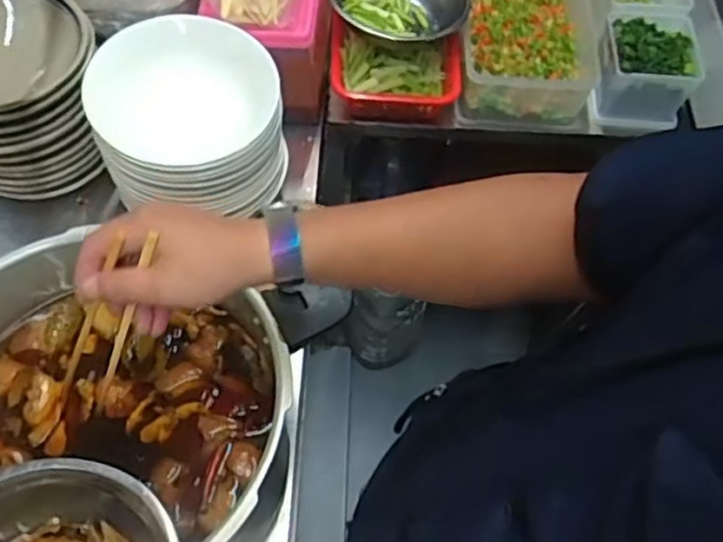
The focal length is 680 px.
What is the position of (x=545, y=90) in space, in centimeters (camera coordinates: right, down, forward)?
(23.5, -23.0, 86.8)

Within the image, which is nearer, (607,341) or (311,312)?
(607,341)

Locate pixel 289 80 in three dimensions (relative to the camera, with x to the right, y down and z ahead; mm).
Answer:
(-87, -231, 824)

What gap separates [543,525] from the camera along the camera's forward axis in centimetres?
32.0

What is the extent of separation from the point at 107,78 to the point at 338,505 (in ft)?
3.348

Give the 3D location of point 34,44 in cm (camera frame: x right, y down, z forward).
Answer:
(-35.6, -24.6, 74.4)

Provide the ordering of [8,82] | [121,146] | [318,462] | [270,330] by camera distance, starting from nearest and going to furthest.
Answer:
[270,330] → [8,82] → [121,146] → [318,462]

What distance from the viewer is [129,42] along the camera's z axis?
75.4 centimetres

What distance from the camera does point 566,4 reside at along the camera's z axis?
968 millimetres

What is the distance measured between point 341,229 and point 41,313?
1.170 ft

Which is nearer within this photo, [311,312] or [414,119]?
[311,312]

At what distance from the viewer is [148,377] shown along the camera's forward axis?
2.106 ft

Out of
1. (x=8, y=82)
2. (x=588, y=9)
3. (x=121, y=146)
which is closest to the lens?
(x=8, y=82)

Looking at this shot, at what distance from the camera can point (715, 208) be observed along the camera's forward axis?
1.118 feet

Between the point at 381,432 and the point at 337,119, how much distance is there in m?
0.870

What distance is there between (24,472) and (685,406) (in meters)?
0.405

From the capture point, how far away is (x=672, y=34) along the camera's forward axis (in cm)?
85.7

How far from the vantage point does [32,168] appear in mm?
764

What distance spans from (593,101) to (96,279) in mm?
661

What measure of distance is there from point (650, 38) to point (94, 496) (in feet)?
2.627

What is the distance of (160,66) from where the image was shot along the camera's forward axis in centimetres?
77.3

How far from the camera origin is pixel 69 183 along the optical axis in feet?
2.637
